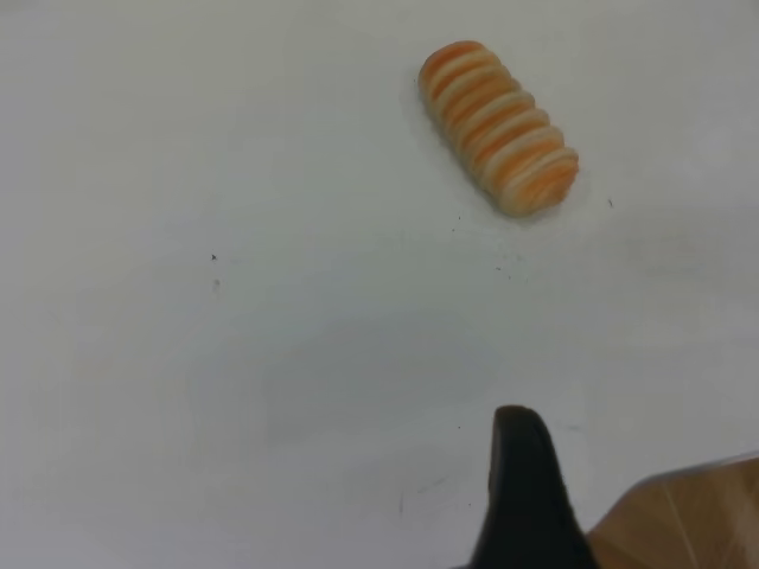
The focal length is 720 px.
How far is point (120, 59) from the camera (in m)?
0.582
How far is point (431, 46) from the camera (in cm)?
57.1
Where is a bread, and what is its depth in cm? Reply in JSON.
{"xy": [504, 139], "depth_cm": 48.1}
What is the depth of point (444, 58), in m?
0.520
